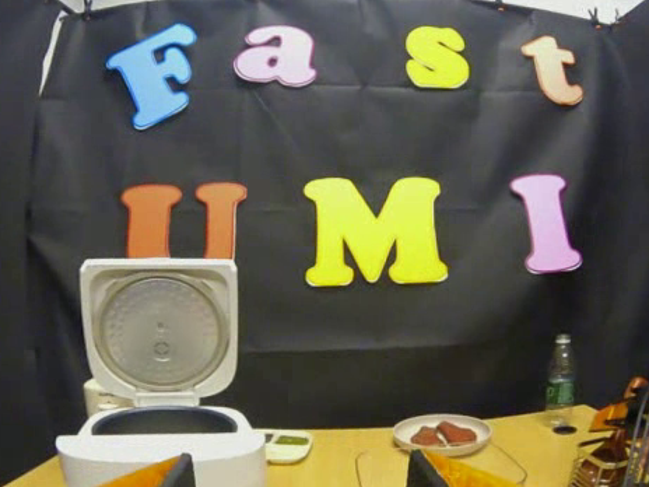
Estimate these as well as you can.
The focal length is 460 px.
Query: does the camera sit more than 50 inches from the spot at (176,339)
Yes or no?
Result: no
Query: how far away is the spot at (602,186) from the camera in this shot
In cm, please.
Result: 108.7
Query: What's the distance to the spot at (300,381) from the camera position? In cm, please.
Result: 99.3
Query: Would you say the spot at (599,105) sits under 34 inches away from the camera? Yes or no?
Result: no
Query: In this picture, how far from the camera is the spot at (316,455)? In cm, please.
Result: 73.1
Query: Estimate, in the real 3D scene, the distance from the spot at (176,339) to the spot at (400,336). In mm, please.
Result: 584
